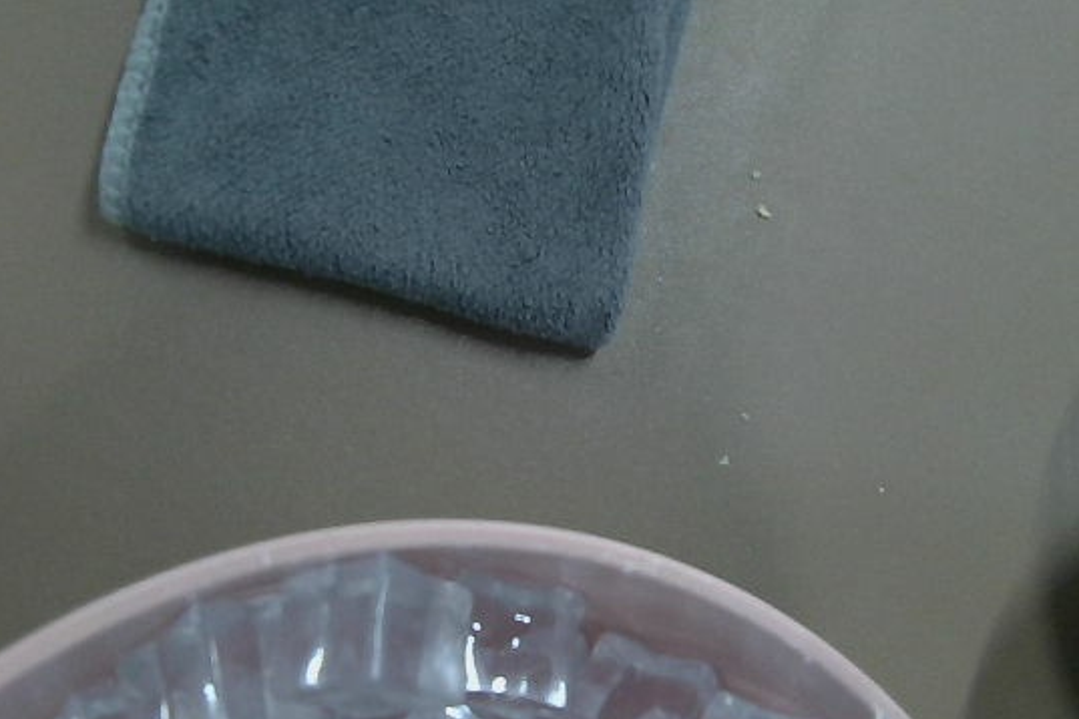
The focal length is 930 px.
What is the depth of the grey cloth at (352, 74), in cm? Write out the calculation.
True size ~ 12.1 cm
Edges: (139, 24), (652, 144)
Apparent size = sqrt((652 - 139)**2 + (144 - 24)**2) = 527 px
Distance from the camera = focal length * true size / apparent size = 930 * 12.1 / 527 = 21.4 cm
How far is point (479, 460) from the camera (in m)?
0.229
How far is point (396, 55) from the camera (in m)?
0.222
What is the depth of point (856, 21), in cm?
26.3
